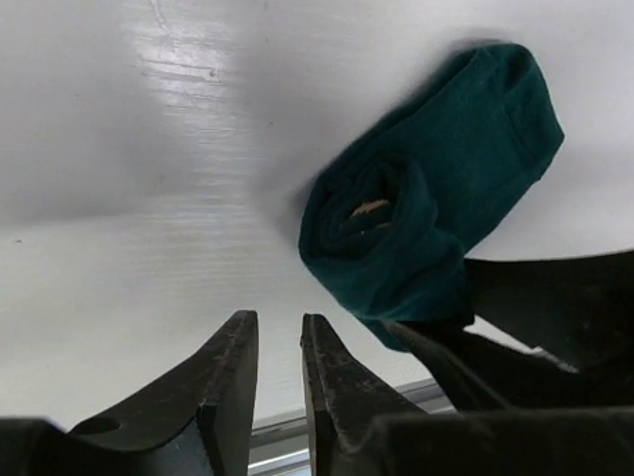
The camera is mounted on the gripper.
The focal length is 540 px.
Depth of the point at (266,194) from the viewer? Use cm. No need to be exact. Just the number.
19
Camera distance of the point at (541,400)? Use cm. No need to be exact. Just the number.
15
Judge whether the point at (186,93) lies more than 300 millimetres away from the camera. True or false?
False
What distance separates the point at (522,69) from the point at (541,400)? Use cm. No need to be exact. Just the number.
12
